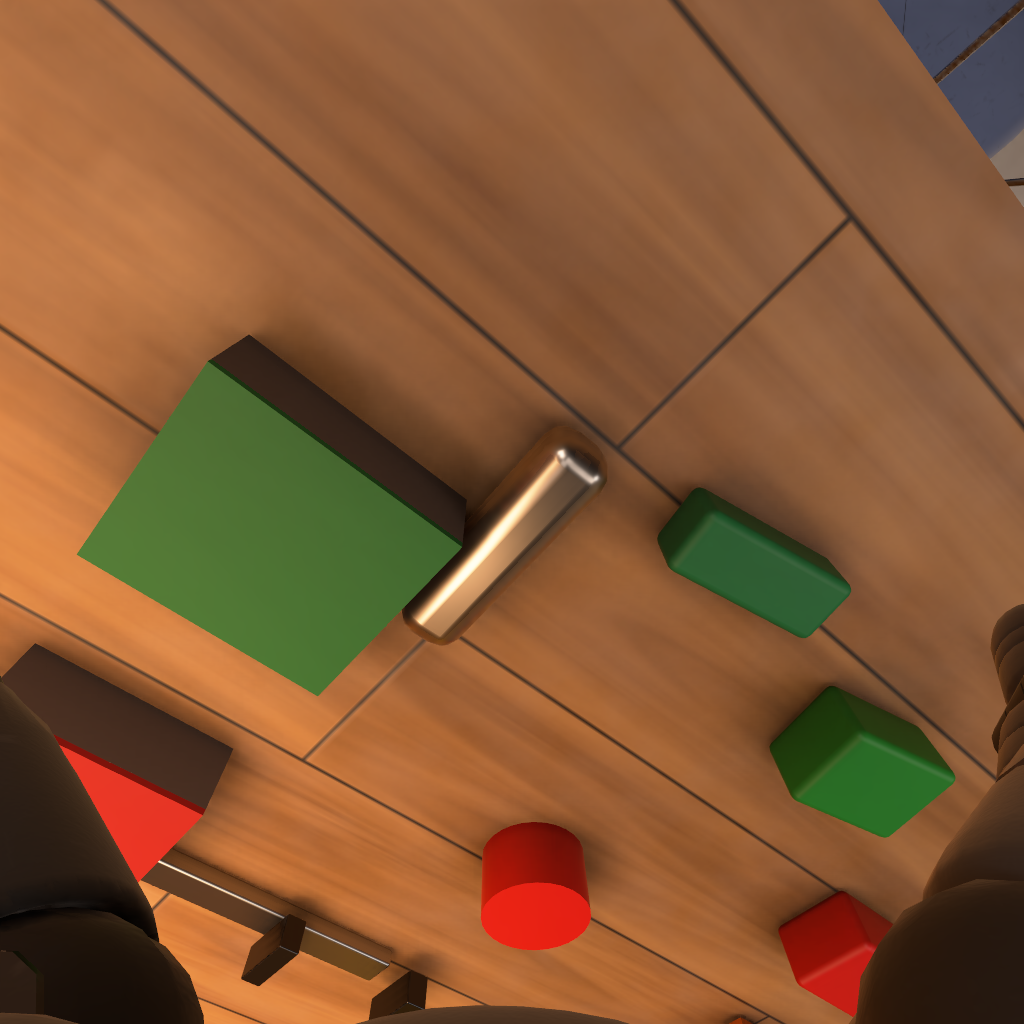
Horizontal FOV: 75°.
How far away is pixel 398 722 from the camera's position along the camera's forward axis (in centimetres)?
32.1

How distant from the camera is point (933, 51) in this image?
763mm

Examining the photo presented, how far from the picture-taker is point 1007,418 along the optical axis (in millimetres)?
256

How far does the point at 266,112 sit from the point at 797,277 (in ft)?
0.596

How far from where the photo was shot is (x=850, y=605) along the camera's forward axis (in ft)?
0.965

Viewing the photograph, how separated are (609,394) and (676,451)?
0.036m

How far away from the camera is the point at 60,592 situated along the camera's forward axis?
0.284m

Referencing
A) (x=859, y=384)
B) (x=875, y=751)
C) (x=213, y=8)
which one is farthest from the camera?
(x=875, y=751)

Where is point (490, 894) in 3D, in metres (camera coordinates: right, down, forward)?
(-0.011, 0.191, 0.332)

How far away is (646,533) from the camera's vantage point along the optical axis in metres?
0.276

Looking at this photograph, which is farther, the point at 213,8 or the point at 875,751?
the point at 875,751

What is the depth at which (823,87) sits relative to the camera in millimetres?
205

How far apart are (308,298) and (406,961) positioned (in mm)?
395

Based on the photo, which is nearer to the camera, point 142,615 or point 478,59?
point 478,59

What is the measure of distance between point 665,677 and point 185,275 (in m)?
0.256

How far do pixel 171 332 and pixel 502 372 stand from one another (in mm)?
118

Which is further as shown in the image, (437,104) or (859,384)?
(859,384)

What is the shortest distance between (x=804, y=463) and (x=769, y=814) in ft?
0.672

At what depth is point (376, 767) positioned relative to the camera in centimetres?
33.4

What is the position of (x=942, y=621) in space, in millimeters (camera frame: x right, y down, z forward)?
(194, 49, 299)

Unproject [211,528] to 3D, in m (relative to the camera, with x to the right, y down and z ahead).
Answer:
(-0.103, 0.006, 0.228)

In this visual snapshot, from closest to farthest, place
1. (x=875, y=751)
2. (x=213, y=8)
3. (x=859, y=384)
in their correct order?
(x=213, y=8)
(x=859, y=384)
(x=875, y=751)

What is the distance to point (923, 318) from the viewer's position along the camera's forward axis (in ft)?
0.780
